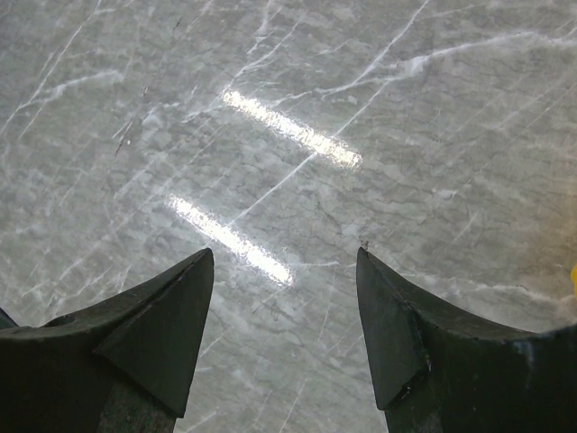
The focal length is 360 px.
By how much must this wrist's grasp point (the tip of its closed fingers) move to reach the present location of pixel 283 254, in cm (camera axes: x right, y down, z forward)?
(-0.5, 1.6, 15.7)

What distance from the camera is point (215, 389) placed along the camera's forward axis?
324 mm

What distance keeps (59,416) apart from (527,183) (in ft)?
0.938

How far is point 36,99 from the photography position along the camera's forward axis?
410 millimetres

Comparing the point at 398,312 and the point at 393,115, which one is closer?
the point at 398,312

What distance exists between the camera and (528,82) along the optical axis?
25.2cm

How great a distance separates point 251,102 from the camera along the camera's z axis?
321 millimetres

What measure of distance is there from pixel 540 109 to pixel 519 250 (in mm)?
101

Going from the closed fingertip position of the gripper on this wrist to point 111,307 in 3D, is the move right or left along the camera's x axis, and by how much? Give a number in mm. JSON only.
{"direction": "left", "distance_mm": 40}

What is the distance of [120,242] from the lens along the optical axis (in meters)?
0.364

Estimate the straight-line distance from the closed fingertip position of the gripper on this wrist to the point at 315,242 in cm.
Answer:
15.1

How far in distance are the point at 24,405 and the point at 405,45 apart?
0.307 m

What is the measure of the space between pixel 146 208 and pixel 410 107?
0.263 meters

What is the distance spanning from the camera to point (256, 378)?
12.24 inches

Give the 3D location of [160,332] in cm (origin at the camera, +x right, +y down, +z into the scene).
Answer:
(-3.6, 3.1, 9.4)

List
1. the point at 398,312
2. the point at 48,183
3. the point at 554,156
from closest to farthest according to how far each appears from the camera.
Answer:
1. the point at 398,312
2. the point at 554,156
3. the point at 48,183

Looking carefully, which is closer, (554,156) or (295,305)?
(554,156)

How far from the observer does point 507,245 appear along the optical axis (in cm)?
25.3

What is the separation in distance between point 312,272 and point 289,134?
4.72 inches

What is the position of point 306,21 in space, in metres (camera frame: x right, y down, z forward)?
(0.009, -0.168, 0.307)

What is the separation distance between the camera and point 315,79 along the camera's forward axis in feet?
0.992

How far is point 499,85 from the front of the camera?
0.845 feet

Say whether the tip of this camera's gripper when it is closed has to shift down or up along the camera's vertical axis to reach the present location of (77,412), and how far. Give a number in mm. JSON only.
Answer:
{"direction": "down", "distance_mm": 18}

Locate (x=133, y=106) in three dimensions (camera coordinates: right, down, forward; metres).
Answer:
(-0.167, -0.111, 0.364)

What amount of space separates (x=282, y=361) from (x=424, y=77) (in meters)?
0.260

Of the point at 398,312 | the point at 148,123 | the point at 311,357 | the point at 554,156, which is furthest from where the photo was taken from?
the point at 148,123

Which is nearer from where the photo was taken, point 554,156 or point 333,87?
point 554,156
